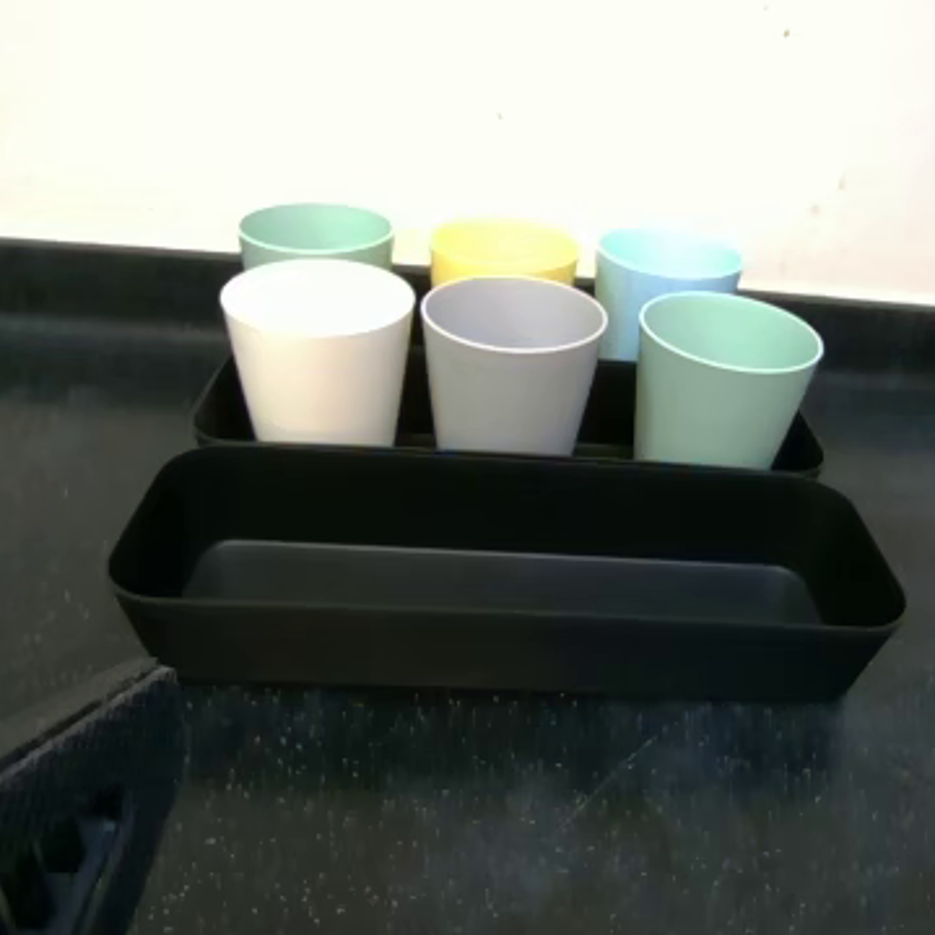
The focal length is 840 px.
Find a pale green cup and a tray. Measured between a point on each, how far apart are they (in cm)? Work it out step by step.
Pale green cup: at (725, 372), depth ≈ 31.5 cm
Tray: at (323, 567), depth ≈ 33.0 cm
Offset in the image plane ≈ 17.2 cm
Depth offset = 33.0 − 31.5 = 1.5 cm
Distance = √(offset in the image plane² + depth offset²) = √(17.2² + 1.5²) = 17.3 cm
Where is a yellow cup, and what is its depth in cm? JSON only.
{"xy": [479, 237], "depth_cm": 42.9}
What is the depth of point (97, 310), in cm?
46.8
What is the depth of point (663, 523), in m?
0.336
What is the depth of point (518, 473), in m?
0.326
